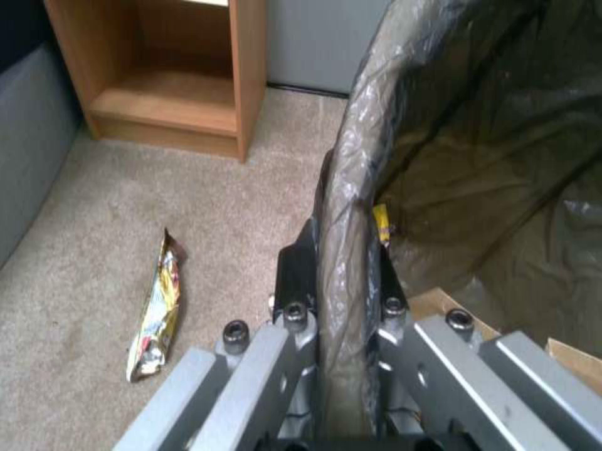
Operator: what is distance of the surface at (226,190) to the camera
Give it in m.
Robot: 0.745 m
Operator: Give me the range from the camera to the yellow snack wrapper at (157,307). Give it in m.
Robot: 0.546 m
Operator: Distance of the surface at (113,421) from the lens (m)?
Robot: 0.442 m
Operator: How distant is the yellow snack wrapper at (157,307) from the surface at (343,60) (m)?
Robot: 0.733 m
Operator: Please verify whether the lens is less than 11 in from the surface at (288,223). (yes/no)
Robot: No
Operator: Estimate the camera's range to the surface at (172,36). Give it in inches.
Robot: 37.7 in
